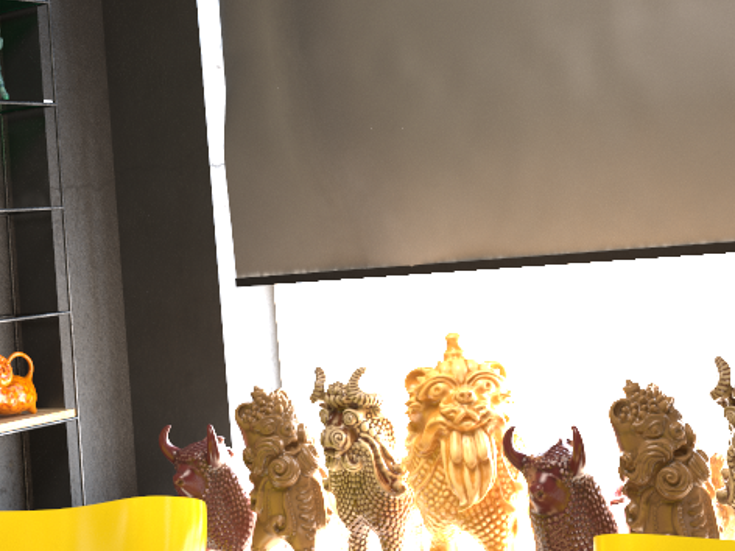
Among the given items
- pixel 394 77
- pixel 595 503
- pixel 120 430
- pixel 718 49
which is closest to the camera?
pixel 595 503

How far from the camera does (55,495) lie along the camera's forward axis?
462cm

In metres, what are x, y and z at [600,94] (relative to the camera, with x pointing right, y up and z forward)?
(0.64, 0.50, 3.72)

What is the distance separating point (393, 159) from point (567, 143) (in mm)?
565

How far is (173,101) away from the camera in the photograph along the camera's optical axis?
4.61m

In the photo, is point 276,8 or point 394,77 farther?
point 276,8

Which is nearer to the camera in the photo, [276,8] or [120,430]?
[276,8]

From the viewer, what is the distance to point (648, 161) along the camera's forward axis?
366cm

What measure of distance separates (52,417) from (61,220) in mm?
648

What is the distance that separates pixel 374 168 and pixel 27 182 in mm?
1248

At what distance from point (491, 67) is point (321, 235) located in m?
0.79

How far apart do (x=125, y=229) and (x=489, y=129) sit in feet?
4.86

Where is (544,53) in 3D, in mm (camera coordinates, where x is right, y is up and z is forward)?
(496, 622, 3816)

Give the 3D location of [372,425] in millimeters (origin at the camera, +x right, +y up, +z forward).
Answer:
(15, -372, 3511)

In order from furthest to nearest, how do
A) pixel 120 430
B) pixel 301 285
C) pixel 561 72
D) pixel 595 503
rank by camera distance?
pixel 301 285
pixel 120 430
pixel 561 72
pixel 595 503

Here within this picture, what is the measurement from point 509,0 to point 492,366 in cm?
112

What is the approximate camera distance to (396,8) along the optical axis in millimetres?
4069

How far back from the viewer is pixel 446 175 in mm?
4010

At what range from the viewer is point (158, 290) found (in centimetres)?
471

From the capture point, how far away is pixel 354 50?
163 inches

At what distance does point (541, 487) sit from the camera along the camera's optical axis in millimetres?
3117

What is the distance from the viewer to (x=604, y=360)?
13.5ft

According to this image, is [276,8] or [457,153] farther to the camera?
[276,8]
